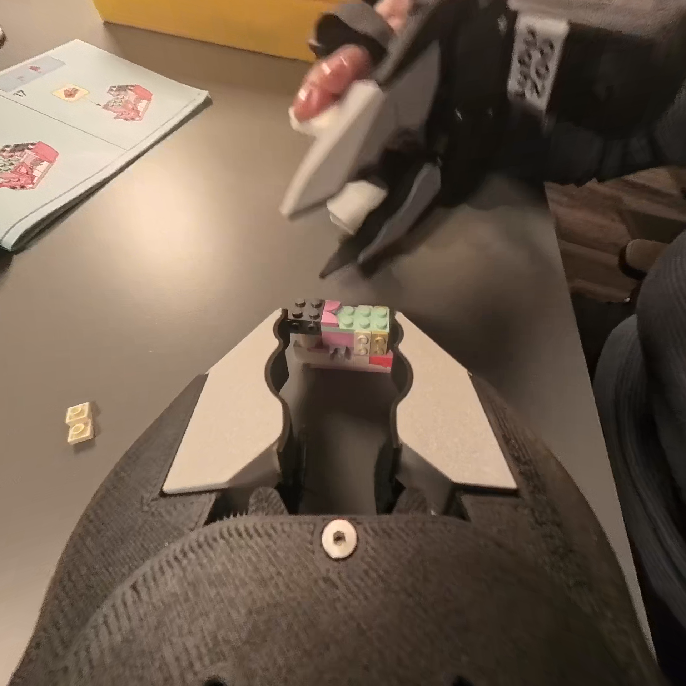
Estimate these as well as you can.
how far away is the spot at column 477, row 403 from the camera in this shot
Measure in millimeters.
83mm.

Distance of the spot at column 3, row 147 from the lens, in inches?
7.3in.

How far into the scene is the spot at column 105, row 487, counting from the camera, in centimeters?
It's 6.4cm away.

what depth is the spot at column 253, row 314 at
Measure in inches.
The spot at column 253, row 314 sits about 6.8in away.

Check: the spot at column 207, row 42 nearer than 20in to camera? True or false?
true

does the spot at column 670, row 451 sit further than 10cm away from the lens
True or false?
true

